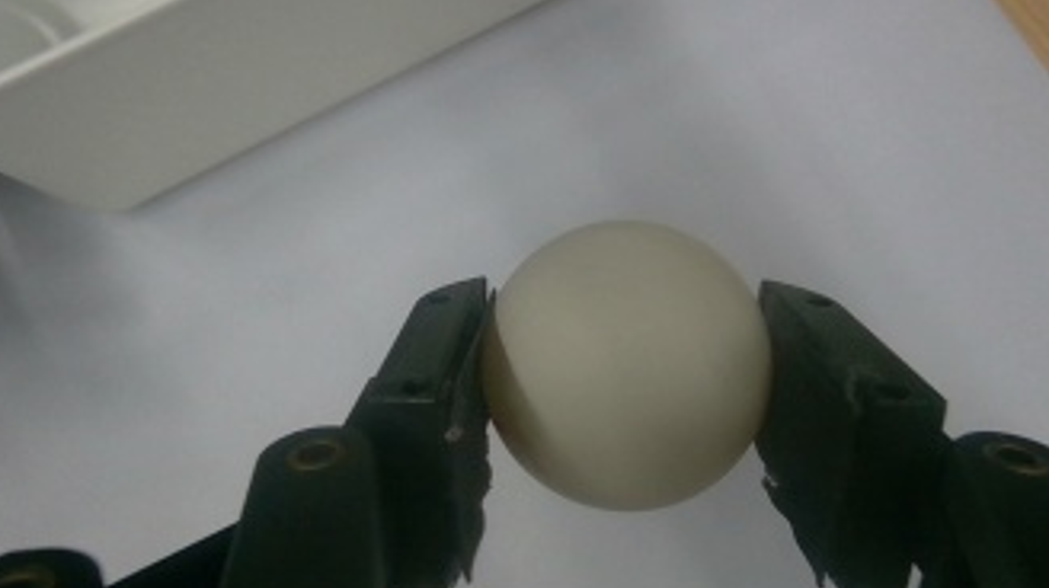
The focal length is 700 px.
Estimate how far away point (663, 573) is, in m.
0.248
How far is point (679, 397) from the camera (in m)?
0.087
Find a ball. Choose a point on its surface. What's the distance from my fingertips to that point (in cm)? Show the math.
Where the fingertips would meet: pixel (607, 340), depth ≈ 11.2 cm
Ball: pixel (625, 340), depth ≈ 8.9 cm
Forward = object depth - fingertip depth = 8.9 - 11.2 = -2.3 cm
Right of the fingertips ≈ 0.0 cm
Down from the fingertips ≈ -0.1 cm
Straight-line distance = √(forward² + right² + down²) = √((-2.3)² + 0.0² + (-0.1)²) = 2.3 cm
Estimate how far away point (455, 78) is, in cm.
27.9
